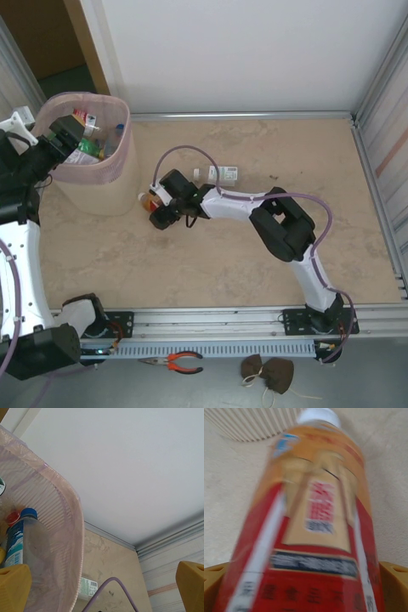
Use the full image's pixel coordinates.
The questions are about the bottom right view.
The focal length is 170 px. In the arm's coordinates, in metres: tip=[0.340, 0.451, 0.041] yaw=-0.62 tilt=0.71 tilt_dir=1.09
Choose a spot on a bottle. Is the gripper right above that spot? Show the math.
Bottle: pixel (316, 514)
Spot straight below the gripper: (307, 569)
Offset right in the picture ≈ 0.008 m
Offset up in the picture ≈ 0.024 m
Picture right, in the arm's axes = (cos(yaw), sin(yaw)) = (cos(-0.62), sin(-0.62)) = (0.814, -0.581)
Picture up, in the arm's axes = (-sin(yaw), cos(yaw)) = (0.581, 0.814)
Move = offset right · picture right + offset up · picture up = 0.008 · (0.814, -0.581) + 0.024 · (0.581, 0.814) = (0.020, 0.015) m
New position = tip + move = (0.340, 0.451) + (0.020, 0.015) = (0.360, 0.466) m
Distance to move = √(0.020² + 0.015²) = 0.025 m
Lined up (within 0.02 m)? 0.025 ≥ 0.02, so no
